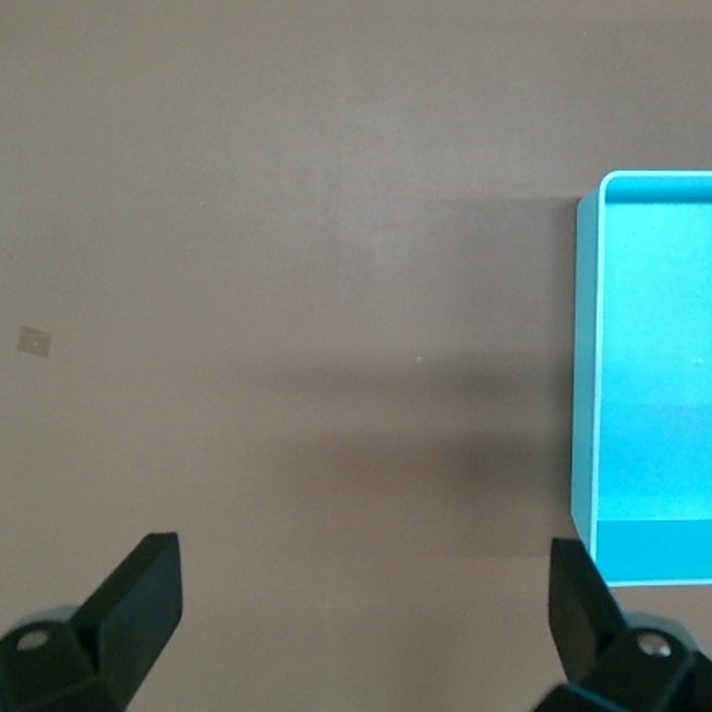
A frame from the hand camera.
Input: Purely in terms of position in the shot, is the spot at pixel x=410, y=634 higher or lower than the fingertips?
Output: lower
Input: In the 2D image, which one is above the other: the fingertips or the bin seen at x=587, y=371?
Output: the bin seen at x=587, y=371
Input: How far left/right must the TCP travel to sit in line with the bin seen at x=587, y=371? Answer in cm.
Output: right by 15.8
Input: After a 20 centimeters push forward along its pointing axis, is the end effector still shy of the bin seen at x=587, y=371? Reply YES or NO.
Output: YES
